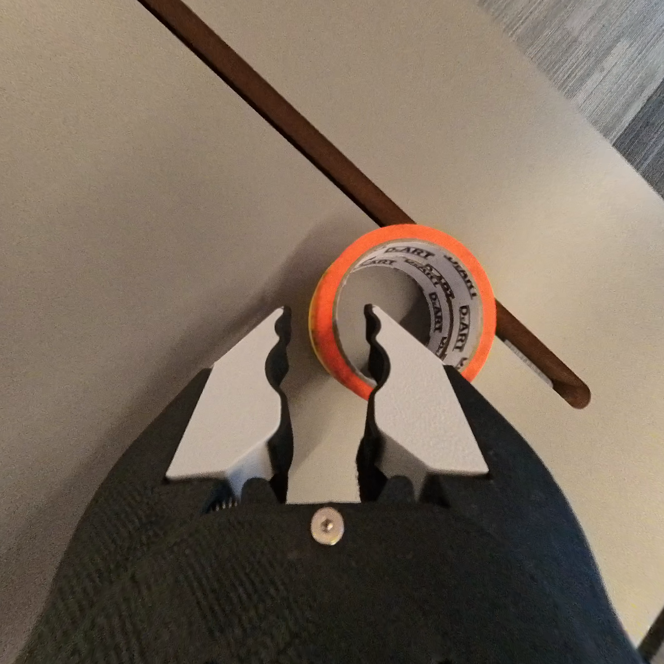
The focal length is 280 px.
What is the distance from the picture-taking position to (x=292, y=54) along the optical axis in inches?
7.65

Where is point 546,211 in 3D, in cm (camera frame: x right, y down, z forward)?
(16.7, -9.4, 21.7)

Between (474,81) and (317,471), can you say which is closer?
(317,471)

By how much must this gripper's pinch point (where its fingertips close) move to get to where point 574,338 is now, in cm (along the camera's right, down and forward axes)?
(19.2, 1.8, 6.5)

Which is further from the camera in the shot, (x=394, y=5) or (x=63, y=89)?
(x=394, y=5)

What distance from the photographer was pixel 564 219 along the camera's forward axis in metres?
0.22

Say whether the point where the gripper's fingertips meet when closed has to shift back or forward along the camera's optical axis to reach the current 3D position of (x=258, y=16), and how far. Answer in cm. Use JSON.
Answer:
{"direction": "forward", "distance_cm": 3.8}

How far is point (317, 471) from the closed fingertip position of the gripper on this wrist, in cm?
11.4

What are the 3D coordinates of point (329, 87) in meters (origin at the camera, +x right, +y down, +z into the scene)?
(-0.002, -0.173, 0.197)

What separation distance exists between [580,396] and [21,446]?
0.38 meters

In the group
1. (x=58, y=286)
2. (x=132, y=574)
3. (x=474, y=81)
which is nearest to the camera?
(x=132, y=574)

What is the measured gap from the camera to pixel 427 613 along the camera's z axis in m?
0.04

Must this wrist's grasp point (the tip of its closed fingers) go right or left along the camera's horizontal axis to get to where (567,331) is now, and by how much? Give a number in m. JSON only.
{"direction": "right", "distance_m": 0.185}

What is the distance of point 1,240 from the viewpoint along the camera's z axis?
167 mm

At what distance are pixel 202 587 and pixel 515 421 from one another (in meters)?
0.23

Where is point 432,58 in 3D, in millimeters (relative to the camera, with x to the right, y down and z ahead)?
(75, -204, 208)

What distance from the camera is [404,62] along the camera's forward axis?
0.20 meters

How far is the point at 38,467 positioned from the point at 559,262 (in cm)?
38.2

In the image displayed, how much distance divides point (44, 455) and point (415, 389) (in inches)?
8.78

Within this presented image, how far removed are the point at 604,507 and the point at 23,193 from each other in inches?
18.06

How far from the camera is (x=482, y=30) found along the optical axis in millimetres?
215

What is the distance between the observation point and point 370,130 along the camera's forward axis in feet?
0.66

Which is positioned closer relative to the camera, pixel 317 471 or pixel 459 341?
pixel 459 341

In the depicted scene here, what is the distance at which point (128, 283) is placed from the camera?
0.579 feet

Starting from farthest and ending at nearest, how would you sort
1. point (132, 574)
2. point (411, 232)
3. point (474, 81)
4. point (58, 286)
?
1. point (474, 81)
2. point (58, 286)
3. point (411, 232)
4. point (132, 574)

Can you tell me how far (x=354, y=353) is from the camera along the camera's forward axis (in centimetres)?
19.1

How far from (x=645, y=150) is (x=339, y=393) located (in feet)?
5.70
